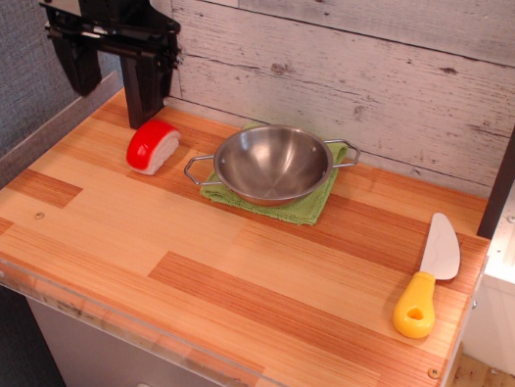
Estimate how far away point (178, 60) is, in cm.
40.0
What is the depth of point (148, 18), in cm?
39.0
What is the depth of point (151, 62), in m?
0.391
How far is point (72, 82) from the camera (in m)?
0.433
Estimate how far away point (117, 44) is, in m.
0.403
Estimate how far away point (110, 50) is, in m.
0.409
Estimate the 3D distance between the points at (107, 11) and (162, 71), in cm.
5.1
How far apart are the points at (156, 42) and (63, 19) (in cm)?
7.3
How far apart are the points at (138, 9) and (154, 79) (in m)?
0.047
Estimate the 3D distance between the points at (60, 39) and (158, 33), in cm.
7.5
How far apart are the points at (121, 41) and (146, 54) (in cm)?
2.8
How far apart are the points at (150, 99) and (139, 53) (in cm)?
3.4
